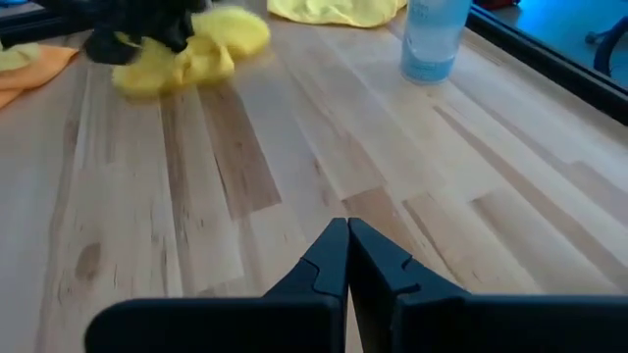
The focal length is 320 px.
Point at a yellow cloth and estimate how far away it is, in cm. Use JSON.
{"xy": [232, 33], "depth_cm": 40.1}
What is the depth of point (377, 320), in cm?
7.0
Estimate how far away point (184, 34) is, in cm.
36.2
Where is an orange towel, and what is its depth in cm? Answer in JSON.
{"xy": [26, 77], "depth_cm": 39.1}
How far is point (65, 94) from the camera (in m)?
0.392
